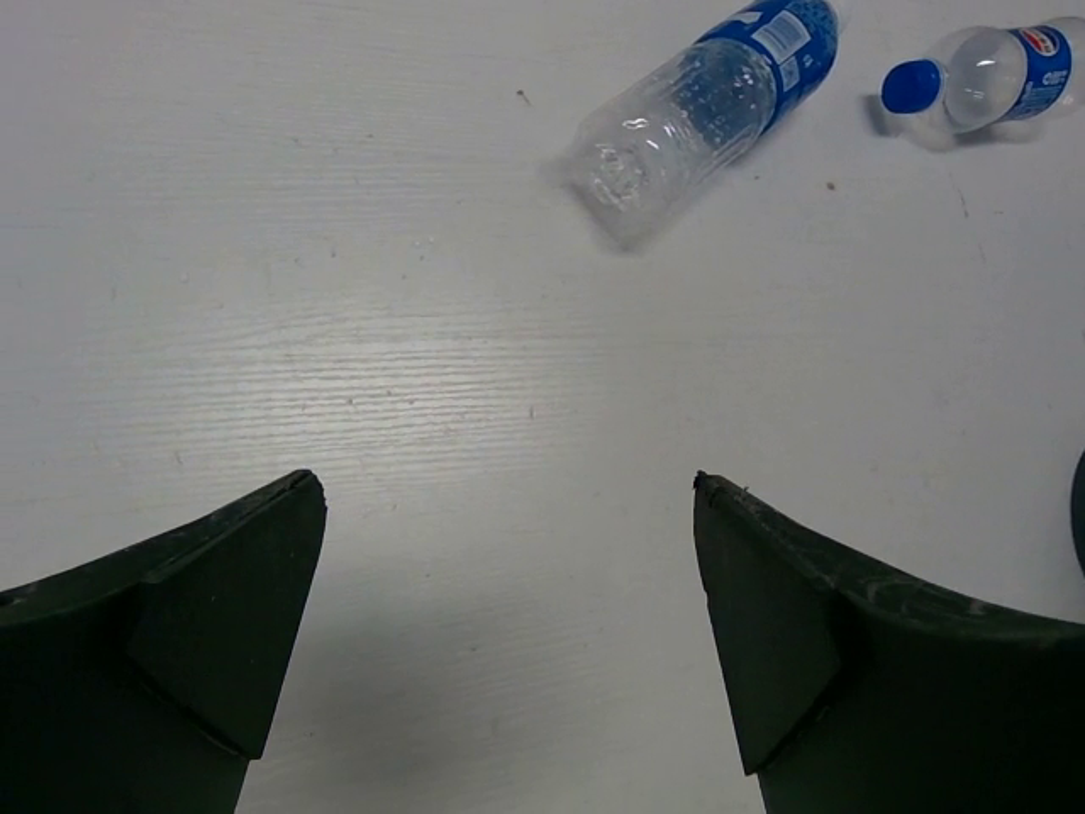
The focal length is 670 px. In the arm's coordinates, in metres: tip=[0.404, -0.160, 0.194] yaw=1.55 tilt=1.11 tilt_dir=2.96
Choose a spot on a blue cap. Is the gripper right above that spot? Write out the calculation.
Blue cap: pixel (909, 89)
Going straight down, the gripper lands at: (402, 520)
Error right in the picture: about 0.293 m
Error up in the picture: about 0.268 m
Picture right, in the arm's axes = (cos(yaw), sin(yaw)) = (cos(1.55), sin(1.55)) = (0.021, 1.000)
Picture up, in the arm's axes = (-sin(yaw), cos(yaw)) = (-1.000, 0.021)
Move = error right * picture right + error up * picture up = 0.293 * (0.021, 1.000) + 0.268 * (-1.000, 0.021) = (-0.262, 0.299) m
Goal = tip + move = (0.404, -0.160) + (-0.262, 0.299) = (0.142, 0.139) m
Length of the move = sqrt((-0.262)^2 + 0.299^2) = 0.398 m
Lined up (within 0.02 m)? 0.398 >= 0.02, so no
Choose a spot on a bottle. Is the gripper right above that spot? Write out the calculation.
Bottle: pixel (638, 160)
Going straight down, the gripper lands at: (402, 520)
Error right in the picture: about 0.122 m
Error up in the picture: about 0.206 m
Picture right, in the arm's axes = (cos(yaw), sin(yaw)) = (cos(1.55), sin(1.55)) = (0.021, 1.000)
Picture up, in the arm's axes = (-sin(yaw), cos(yaw)) = (-1.000, 0.021)
Move = error right * picture right + error up * picture up = 0.122 * (0.021, 1.000) + 0.206 * (-1.000, 0.021) = (-0.203, 0.126) m
Goal = tip + move = (0.404, -0.160) + (-0.203, 0.126) = (0.201, -0.034) m
Length of the move = sqrt((-0.203)^2 + 0.126^2) = 0.239 m
Lined up (within 0.02 m)? 0.239 >= 0.02, so no
